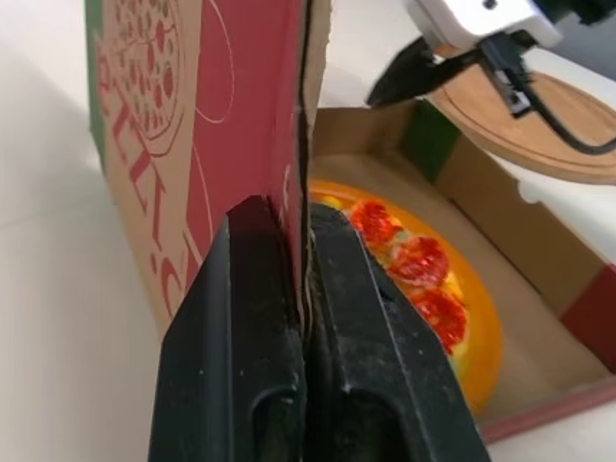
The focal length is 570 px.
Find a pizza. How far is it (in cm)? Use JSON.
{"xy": [432, 274], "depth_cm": 28.4}
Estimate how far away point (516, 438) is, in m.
0.253
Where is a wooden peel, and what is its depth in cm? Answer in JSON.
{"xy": [566, 102], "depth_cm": 54.6}
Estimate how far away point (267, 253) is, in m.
0.073
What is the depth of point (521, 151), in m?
0.452
